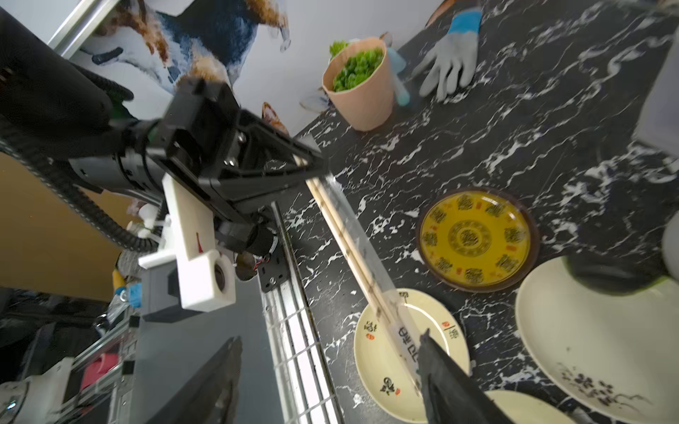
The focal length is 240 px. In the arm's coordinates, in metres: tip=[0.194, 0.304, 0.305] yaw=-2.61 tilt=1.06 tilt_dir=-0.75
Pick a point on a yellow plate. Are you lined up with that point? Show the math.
Yellow plate: pixel (477, 230)
Spot straight below the gripper: (433, 360)
Gap right in the picture ≈ 0.094 m
Gap up in the picture ≈ 0.157 m
Picture right, in the arm's axes = (cos(yaw), sin(yaw)) = (cos(-2.61), sin(-2.61)) = (-0.862, -0.507)
Picture up, in the arm's axes = (-sin(yaw), cos(yaw)) = (0.507, -0.862)
Move = gap right × picture right + gap up × picture up = 0.094 × (-0.862, -0.507) + 0.157 × (0.507, -0.862) = (-0.001, -0.183) m
Goal = tip + move = (0.194, 0.304) + (-0.001, -0.183) = (0.193, 0.121) m
Length of the move = √((-0.001)² + (-0.183)²) = 0.183 m
Lined up (within 0.02 m)? 0.183 ≥ 0.02, so no
